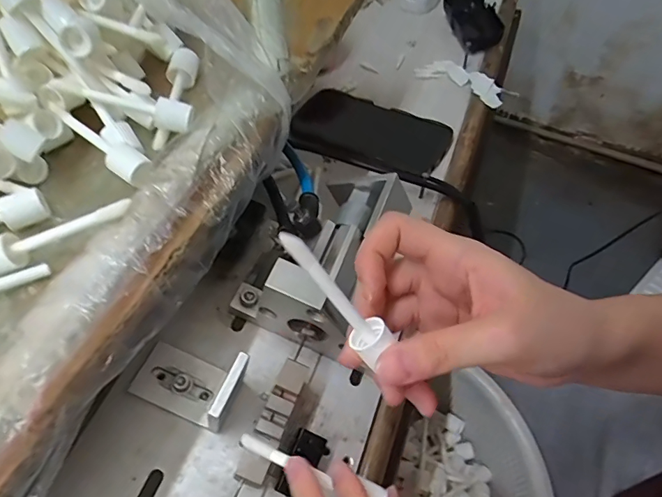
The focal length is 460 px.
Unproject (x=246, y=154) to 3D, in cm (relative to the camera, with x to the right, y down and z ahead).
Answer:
(-4.9, -5.5, 26.7)

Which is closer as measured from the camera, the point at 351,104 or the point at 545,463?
the point at 545,463

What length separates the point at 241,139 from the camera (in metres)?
0.270

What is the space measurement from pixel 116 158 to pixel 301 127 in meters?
0.271

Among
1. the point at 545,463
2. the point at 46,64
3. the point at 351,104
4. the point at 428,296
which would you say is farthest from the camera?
the point at 351,104

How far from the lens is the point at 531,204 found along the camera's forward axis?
4.527 feet

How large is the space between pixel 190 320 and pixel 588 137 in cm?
141.1

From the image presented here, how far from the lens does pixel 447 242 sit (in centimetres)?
21.9

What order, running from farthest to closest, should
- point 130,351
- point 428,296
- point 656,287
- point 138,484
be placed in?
point 656,287, point 138,484, point 428,296, point 130,351

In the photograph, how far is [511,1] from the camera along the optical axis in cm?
66.8

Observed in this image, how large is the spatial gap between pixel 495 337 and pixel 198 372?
18.8 cm

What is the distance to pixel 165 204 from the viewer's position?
0.241 metres

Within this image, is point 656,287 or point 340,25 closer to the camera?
point 340,25

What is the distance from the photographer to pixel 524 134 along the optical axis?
1.510m

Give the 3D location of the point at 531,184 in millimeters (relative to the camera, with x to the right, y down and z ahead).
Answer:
(596, -190, 1353)

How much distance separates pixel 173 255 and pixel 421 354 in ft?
0.448

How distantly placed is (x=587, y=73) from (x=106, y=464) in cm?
150.2

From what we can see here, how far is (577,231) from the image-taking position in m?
1.401

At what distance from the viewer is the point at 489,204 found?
139.2cm

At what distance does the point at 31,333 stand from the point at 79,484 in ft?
0.359

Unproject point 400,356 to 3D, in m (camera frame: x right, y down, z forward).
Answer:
(0.030, 0.047, 0.200)

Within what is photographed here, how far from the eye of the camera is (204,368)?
294mm
